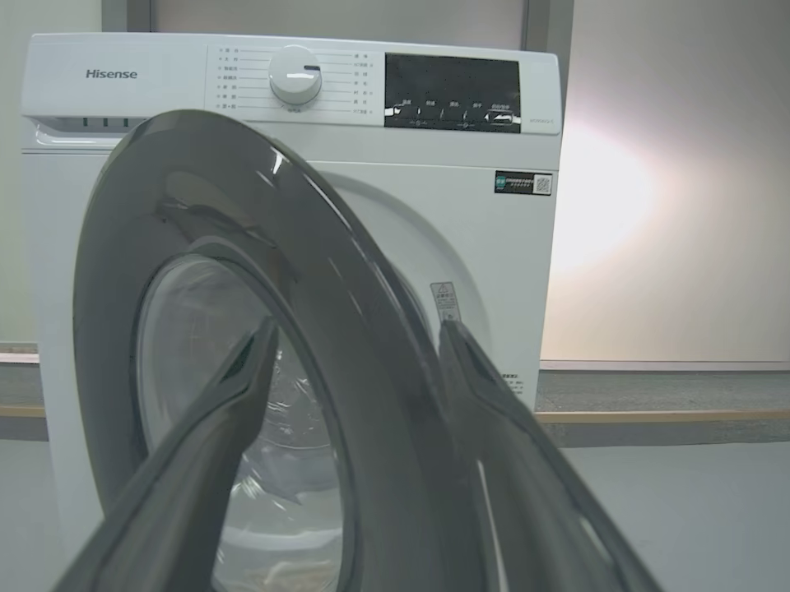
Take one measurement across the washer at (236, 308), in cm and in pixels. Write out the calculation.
True size: about 56.9 cm
Endpoints: (34, 301), (542, 320)
Apparent size = sqrt((542 - 34)^2 + (320 - 301)^2) = 508 px
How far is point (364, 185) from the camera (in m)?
0.435
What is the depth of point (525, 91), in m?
0.409
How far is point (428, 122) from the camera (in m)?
0.416
